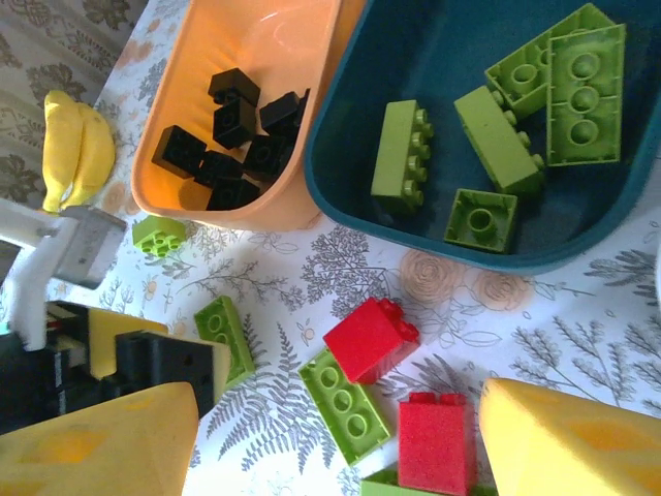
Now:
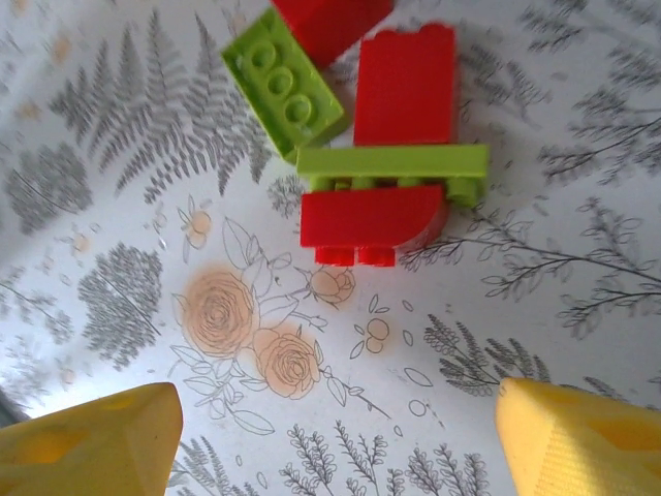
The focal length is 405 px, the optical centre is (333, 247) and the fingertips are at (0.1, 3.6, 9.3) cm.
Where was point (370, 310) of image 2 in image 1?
out of view
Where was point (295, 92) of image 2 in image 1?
[354, 411]
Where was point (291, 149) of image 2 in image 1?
[354, 459]
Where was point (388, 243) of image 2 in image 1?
out of view
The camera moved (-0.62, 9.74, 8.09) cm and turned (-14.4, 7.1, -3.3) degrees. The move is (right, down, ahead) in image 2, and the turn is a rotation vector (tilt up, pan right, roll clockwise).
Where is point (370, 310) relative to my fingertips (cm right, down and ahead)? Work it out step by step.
In image 1: out of view, so can't triangulate
Depth by eye ≈ 16.0 cm
Right of the camera = (x − centre x) × depth / focal length = (370 − 333) × 16.0 / 405 = 1.5 cm
Down from the camera = (y − centre y) × depth / focal length = (310 − 247) × 16.0 / 405 = 2.5 cm
From the fingertips = (right, down, depth) − fingertips = (1.5, 2.5, 16.0) − (0.1, 3.6, 9.3) = (1.4, -1.1, 6.7) cm
Between the fingers? no
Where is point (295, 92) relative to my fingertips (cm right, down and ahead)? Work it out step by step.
In image 1: (354, 411)
Lens distortion: small
With the camera's turn undone = (354, 411) rotated by (14.4, -7.1, 3.3) degrees = (298, 301)
Disparity in y = 301 − 92 = 209 px
Pixels from centre = 301 − 247 = 54 px
Depth = (focal length × move down − pixels from centre × move ahead) / disparity = (405 × 9.74 − 54 × 8.09) / 209 = (3944.7 − 436.86) / 209 = 3507.84 / 209 = 16.8 cm
Right of the camera = (x − centre x) × depth / focal length = (295 − 333) × 16.8 / 405 = -1.6 cm
Down from the camera = (y − centre y) × depth / focal length = (92 − 247) × 16.8 / 405 = -6.4 cm
From the fingertips = (right, down, depth) − fingertips = (-1.6, -6.4, 16.8) − (0.1, 3.6, 9.3) = (-1.7, -10.0, 7.5) cm
Between the fingers? no
